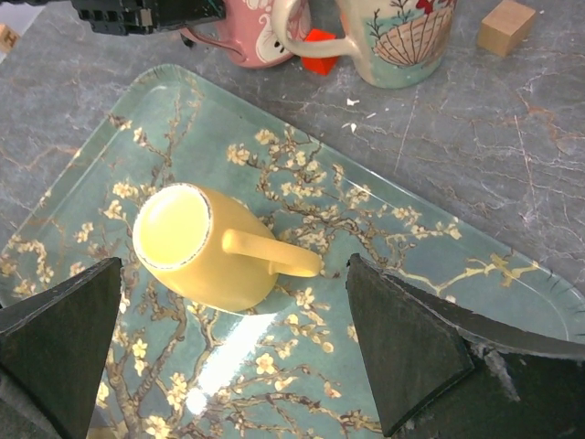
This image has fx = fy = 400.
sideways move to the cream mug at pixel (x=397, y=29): right by 11.0cm
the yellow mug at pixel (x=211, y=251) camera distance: 23.5cm
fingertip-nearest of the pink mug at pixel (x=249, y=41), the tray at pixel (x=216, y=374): the tray
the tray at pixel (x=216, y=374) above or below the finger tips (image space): below
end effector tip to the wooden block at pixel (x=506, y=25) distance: 29.5cm
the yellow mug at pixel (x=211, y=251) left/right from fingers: left by 1.4cm
